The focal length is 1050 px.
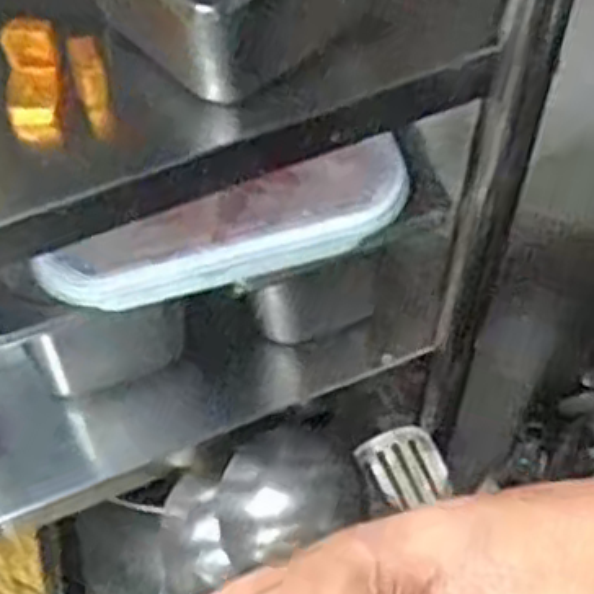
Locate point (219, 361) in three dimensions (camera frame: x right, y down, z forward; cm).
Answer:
(-6.2, 5.2, 83.3)

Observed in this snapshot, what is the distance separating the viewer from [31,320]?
70.7 cm

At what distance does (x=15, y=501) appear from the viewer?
85.1 centimetres

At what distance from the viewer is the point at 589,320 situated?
1231 millimetres

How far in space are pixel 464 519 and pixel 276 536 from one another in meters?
0.414

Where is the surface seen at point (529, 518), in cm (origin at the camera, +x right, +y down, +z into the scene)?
(8.7, 8.3, 39.6)

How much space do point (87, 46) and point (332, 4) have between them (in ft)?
0.493

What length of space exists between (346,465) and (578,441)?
1.414 ft

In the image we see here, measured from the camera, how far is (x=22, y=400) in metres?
0.835

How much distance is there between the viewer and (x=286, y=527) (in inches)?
30.95

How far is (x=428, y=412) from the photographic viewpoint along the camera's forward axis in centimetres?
105.6

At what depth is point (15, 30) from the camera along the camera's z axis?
561mm

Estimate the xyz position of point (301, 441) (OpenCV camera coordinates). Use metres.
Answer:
(0.003, 0.115, 0.831)

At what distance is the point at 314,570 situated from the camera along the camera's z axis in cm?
35.1

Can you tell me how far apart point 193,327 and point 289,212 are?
20.9cm

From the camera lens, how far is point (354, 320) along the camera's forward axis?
34.26 inches
